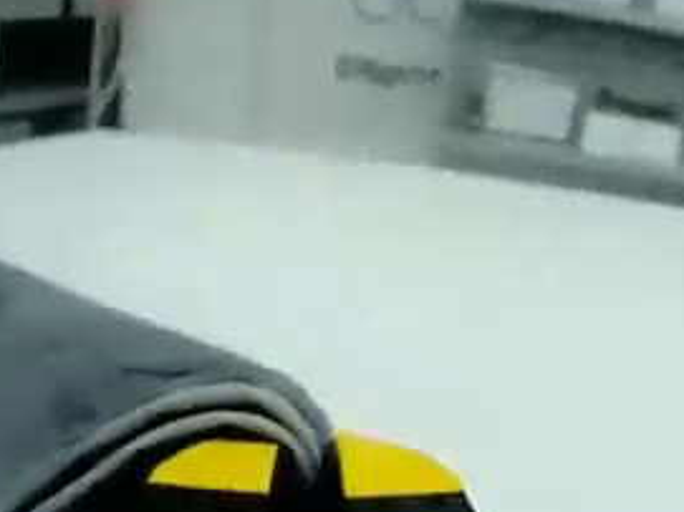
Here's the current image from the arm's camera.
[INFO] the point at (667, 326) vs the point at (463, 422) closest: point at (463, 422)
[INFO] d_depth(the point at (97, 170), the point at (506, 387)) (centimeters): 39.7
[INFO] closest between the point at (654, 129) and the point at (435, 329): point at (435, 329)
